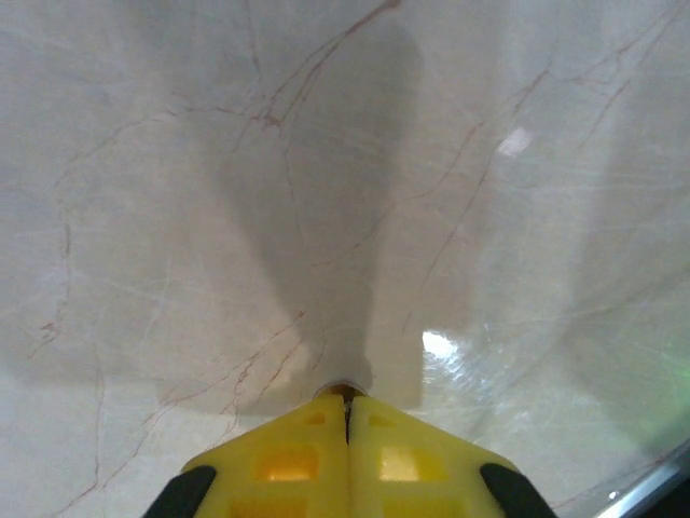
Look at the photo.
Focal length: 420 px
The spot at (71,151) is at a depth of 7.6 centimetres.
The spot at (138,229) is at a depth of 8.2 centimetres.
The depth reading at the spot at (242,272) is 8.5 centimetres.
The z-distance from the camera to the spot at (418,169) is 7.8 centimetres.
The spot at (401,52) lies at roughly 7.1 centimetres from the camera.
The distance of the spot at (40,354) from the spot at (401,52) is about 9.6 centimetres.
